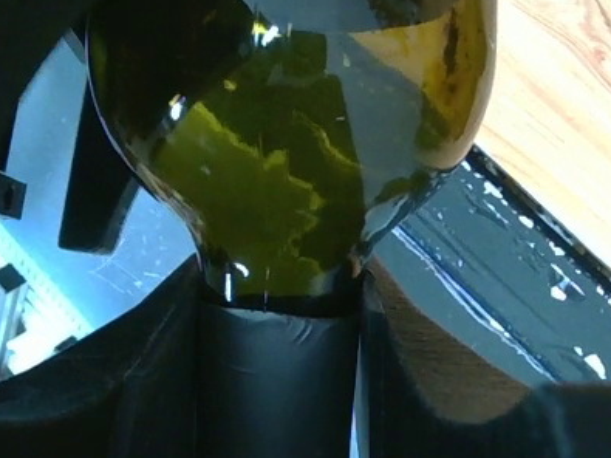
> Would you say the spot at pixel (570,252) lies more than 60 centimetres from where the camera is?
No.
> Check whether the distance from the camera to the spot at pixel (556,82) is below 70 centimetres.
Yes.
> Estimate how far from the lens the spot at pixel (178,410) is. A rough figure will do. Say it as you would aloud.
Eleven centimetres.
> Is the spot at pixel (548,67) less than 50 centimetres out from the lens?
Yes.
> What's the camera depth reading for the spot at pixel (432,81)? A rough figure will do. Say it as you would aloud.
Ten centimetres.
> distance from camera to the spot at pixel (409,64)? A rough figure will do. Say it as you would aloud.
Ten centimetres.
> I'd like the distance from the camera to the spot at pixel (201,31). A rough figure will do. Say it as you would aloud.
Nine centimetres.
